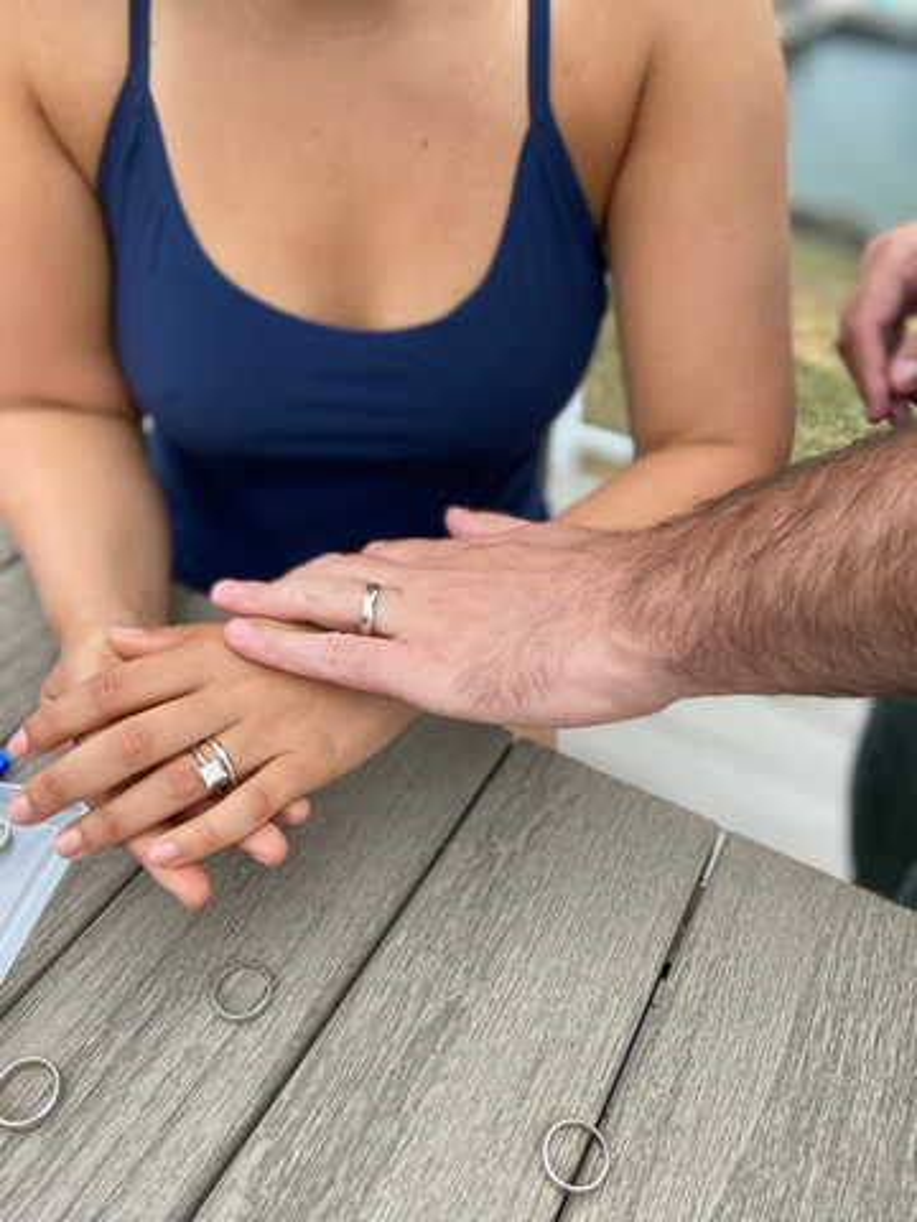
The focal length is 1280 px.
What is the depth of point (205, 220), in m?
0.53
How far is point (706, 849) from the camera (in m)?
0.46
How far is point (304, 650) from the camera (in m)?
0.47
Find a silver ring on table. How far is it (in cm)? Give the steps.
Location: (561, 1182)
Opposite edges: (569, 1121), (584, 1195)
Size in the image = √((584 − 569)² + (1195 − 1121)²) = 76 px
Physical size ≈ 2.2 cm
Depth = focal length × physical size ÷ size in the image = 1280 × 2.2 ÷ 76 = 37.1 cm
